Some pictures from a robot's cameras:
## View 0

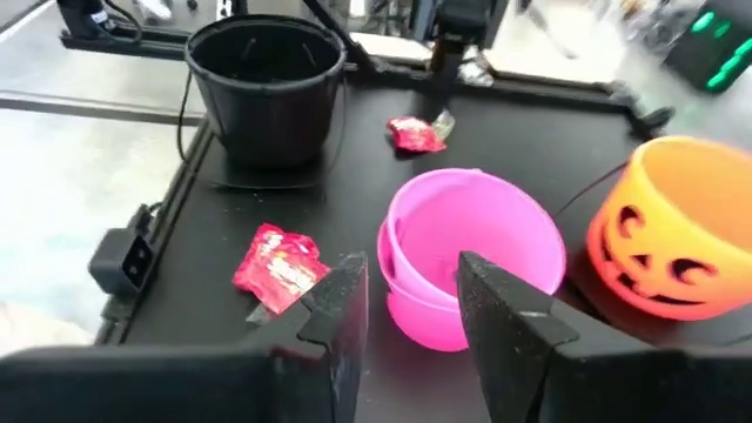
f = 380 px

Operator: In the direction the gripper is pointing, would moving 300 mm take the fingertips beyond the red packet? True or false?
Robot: True.
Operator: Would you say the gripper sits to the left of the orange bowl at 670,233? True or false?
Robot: True.
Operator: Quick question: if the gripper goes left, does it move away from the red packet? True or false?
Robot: False.
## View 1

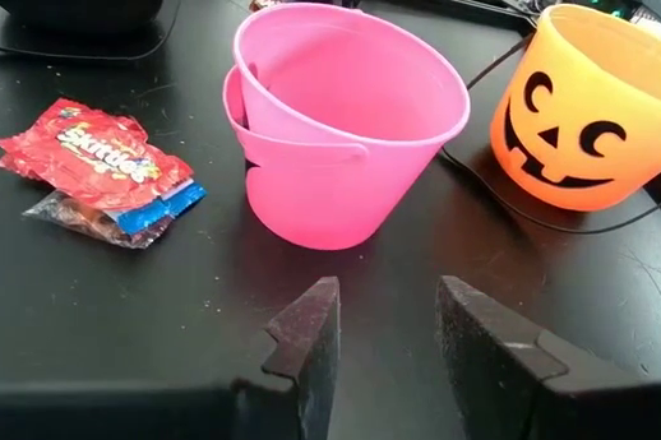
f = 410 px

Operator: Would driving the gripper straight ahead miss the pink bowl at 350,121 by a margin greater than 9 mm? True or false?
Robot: True.
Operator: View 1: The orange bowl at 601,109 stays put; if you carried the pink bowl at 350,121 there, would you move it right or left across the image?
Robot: Right.
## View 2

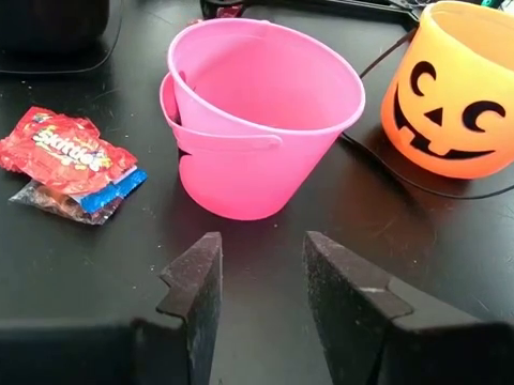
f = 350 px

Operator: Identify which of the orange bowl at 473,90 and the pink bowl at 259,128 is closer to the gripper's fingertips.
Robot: The pink bowl.
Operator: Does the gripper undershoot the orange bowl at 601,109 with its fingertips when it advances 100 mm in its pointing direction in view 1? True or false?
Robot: True.
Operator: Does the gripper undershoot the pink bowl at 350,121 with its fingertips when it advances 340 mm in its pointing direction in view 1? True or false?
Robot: False.
